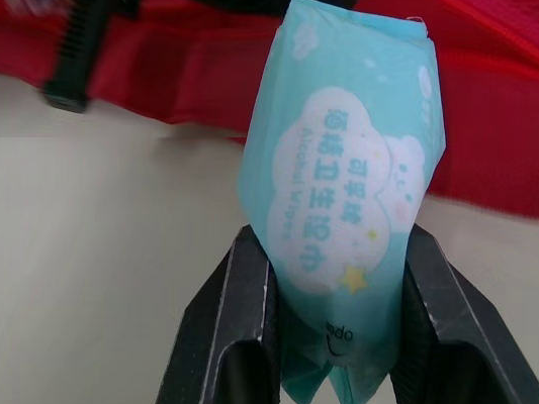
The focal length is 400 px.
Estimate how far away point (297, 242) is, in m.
0.063
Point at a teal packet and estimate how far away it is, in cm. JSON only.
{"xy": [345, 145], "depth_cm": 6.3}
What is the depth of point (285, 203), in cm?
6.4
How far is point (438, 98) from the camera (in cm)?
7.6
